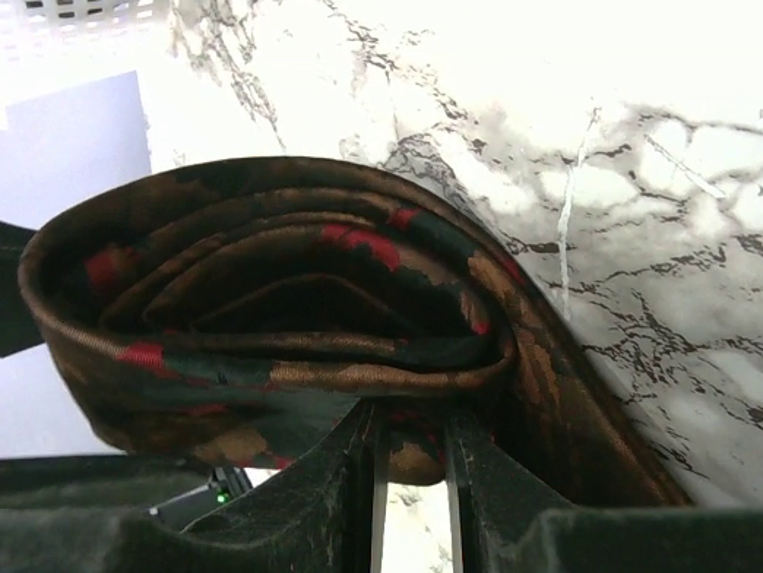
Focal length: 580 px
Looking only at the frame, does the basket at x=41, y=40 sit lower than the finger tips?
No.

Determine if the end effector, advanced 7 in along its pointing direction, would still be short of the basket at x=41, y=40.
Yes

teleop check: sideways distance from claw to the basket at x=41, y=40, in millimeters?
204 mm to the left to line up with the basket at x=41, y=40.

